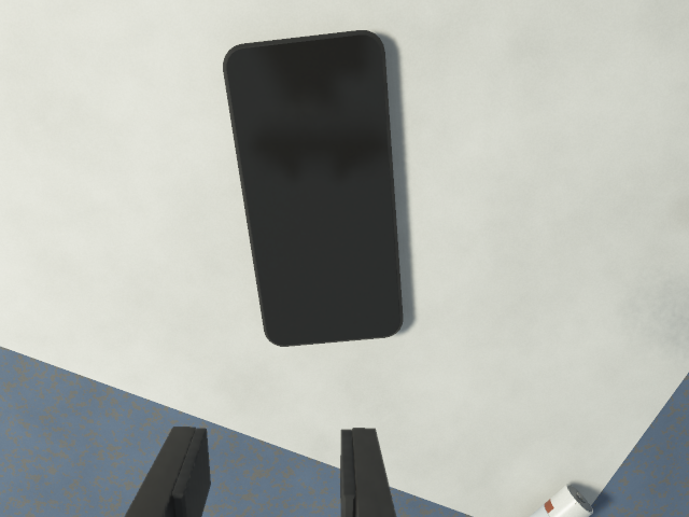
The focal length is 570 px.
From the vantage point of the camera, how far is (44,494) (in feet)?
1.071

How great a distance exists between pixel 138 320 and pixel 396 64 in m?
0.178

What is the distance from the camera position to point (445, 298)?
0.951 ft

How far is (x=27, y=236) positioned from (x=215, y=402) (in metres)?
0.127

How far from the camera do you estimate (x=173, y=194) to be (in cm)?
26.9

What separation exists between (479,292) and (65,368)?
0.220 m

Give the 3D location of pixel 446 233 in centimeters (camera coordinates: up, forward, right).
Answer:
(1.2, 27.8, 4.9)

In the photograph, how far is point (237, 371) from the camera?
0.988 ft

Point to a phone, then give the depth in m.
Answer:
(318, 185), 0.261 m

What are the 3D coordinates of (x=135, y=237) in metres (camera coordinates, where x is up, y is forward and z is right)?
(0.010, 0.276, -0.102)

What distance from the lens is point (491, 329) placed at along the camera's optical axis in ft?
0.970

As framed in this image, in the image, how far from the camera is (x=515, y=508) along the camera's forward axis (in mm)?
334

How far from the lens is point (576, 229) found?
279mm

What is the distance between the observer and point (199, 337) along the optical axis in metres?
0.294

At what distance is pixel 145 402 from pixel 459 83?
0.227 metres
